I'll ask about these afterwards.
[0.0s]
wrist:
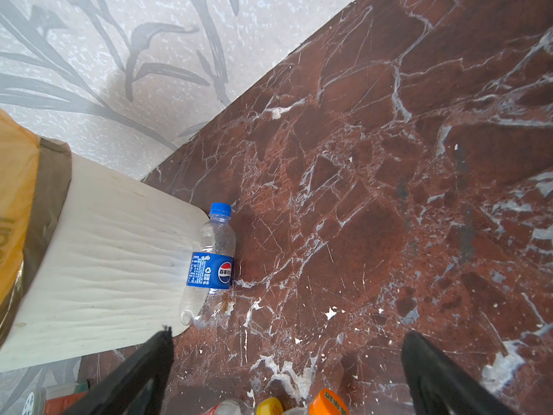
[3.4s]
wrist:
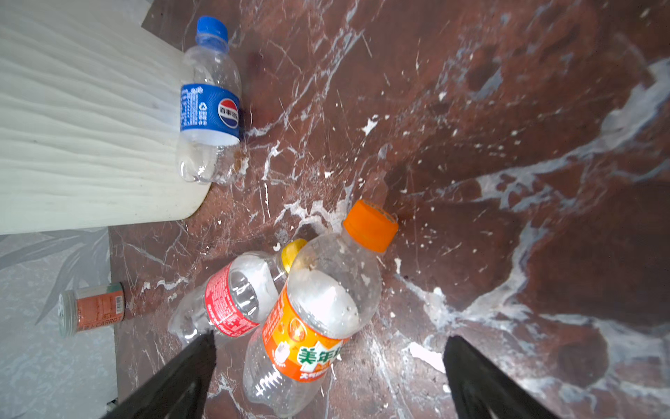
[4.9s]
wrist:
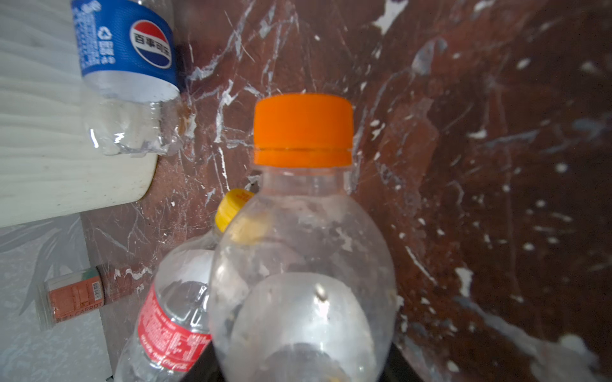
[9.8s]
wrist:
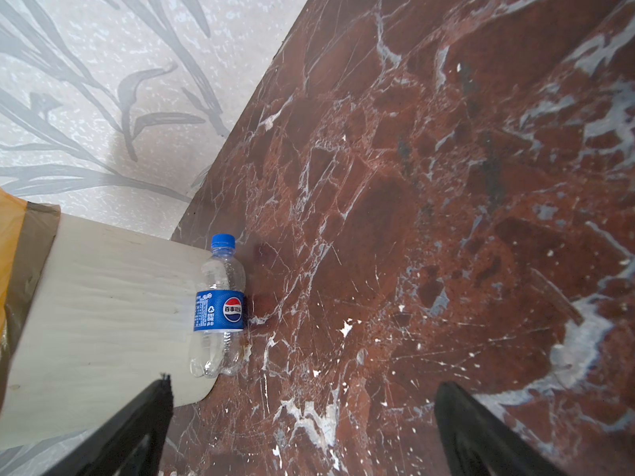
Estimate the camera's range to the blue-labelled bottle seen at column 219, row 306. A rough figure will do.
30 cm
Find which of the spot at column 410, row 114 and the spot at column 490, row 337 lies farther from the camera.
the spot at column 410, row 114
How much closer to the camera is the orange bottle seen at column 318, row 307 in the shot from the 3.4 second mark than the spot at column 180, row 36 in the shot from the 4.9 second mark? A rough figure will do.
4 cm
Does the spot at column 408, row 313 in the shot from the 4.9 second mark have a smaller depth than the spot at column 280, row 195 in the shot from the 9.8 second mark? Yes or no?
yes
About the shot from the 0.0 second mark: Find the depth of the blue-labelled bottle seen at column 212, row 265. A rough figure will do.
31 cm
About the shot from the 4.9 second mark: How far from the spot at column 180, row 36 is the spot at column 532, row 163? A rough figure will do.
23 cm
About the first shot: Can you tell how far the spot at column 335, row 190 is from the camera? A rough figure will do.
28 cm
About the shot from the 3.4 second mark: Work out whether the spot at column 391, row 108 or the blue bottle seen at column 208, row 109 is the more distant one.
the blue bottle seen at column 208, row 109
